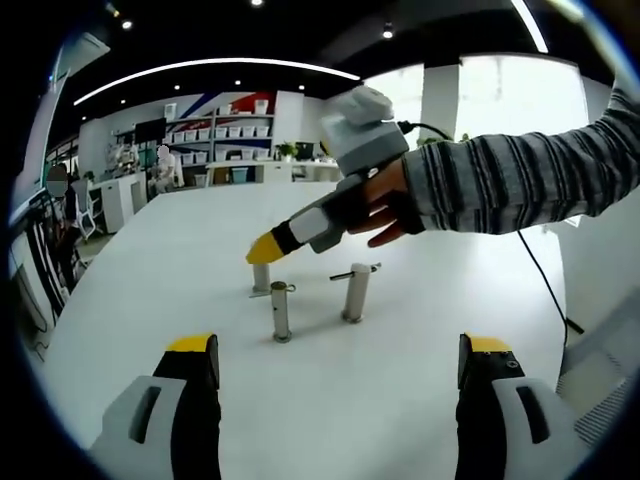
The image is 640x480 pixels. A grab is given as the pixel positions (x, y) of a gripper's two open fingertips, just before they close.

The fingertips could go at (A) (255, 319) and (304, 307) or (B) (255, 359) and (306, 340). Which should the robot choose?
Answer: A

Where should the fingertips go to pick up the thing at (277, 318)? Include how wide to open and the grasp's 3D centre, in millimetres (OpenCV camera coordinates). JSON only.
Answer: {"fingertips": [[263, 296], [301, 332]], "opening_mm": 58, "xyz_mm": [-46, 59, 175]}

